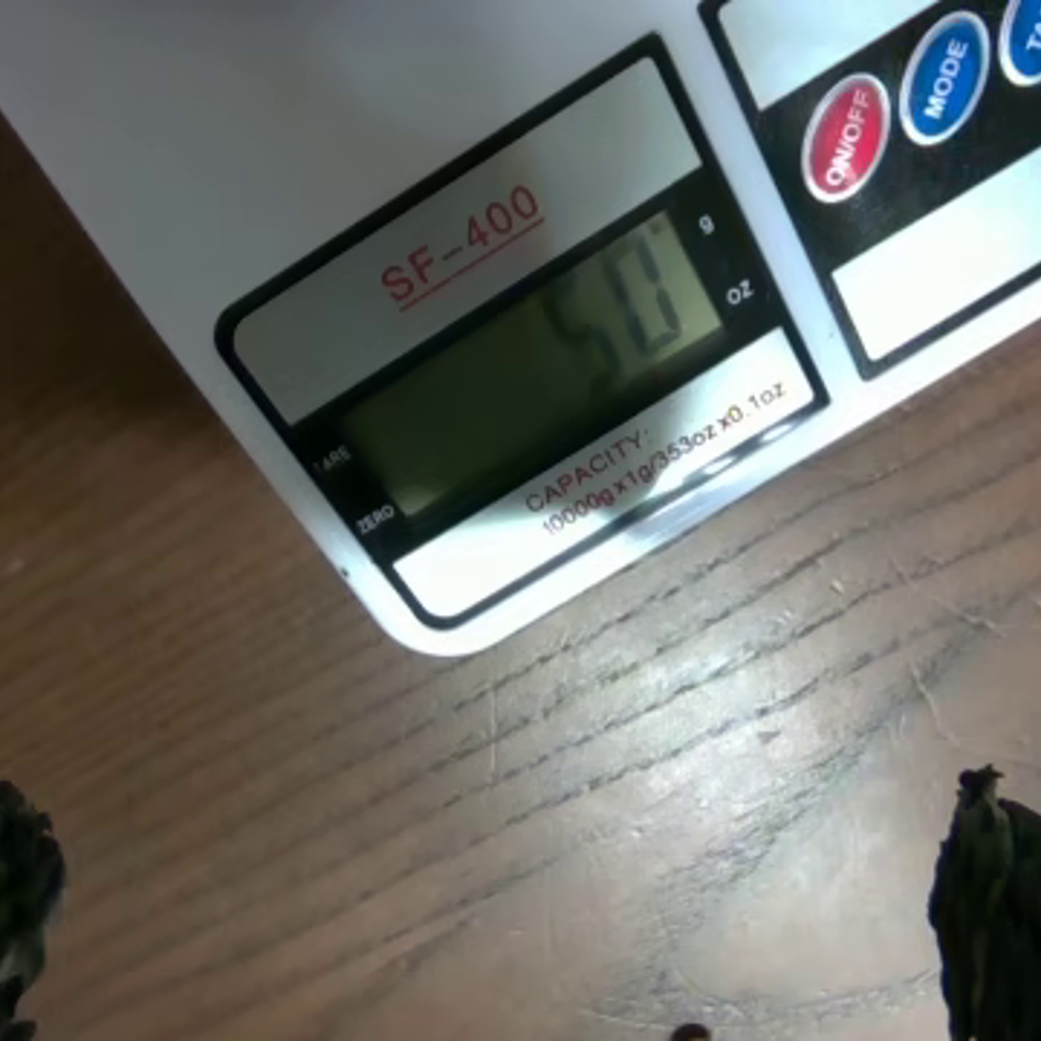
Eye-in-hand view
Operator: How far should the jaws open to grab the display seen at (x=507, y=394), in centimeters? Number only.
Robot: 2.0
